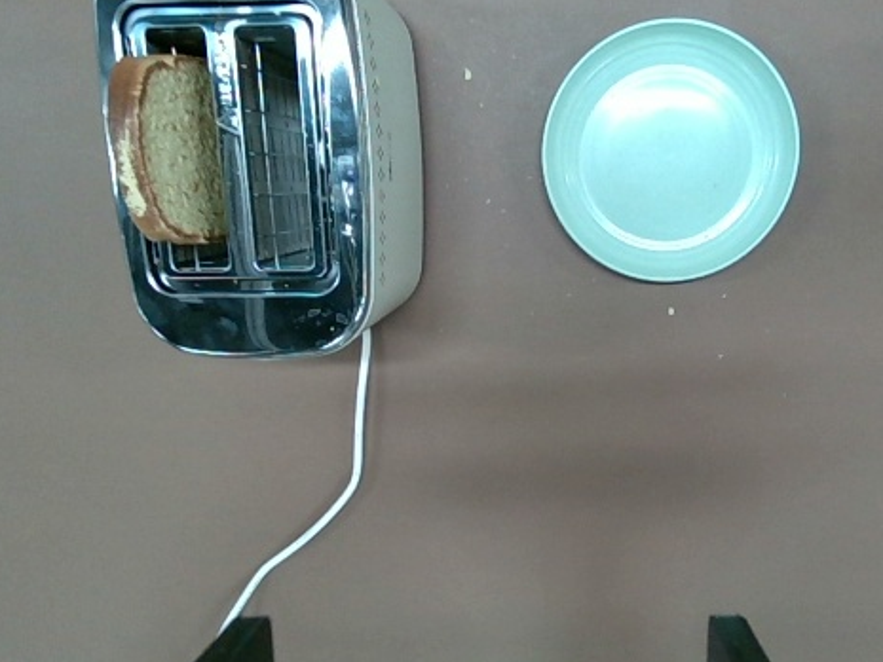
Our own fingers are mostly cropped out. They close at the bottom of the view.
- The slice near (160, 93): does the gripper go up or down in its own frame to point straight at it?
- Up.
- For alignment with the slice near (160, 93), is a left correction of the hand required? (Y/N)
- Y.
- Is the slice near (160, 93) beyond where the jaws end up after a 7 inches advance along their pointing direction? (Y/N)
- Y.
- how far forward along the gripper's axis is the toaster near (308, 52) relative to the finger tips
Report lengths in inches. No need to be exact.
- 10 inches.
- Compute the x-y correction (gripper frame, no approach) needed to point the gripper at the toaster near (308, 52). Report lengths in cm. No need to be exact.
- Left: 12 centimetres and up: 21 centimetres.
